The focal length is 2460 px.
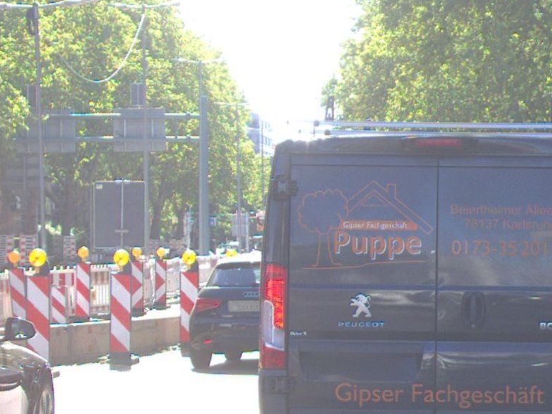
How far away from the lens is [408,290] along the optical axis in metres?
13.4

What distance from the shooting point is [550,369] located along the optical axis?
13.4 meters

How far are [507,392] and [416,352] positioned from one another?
549 millimetres

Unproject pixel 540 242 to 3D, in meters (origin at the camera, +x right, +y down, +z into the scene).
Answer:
(1.45, 0.19, 13.43)

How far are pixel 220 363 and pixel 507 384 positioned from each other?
17530 millimetres

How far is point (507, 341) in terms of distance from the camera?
13490 mm

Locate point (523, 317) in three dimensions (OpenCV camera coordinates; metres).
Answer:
(1.35, 0.60, 13.37)

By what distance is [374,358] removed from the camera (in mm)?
13466

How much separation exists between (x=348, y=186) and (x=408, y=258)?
0.52m

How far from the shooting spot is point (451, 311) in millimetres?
13439

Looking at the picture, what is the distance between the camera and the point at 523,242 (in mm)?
13439

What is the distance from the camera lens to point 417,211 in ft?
44.2

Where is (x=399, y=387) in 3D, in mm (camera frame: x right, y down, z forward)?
(678, 983, 13494)

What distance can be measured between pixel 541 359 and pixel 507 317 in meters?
0.31

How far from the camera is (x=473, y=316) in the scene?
44.0 feet

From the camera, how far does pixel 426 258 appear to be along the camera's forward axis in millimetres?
13462
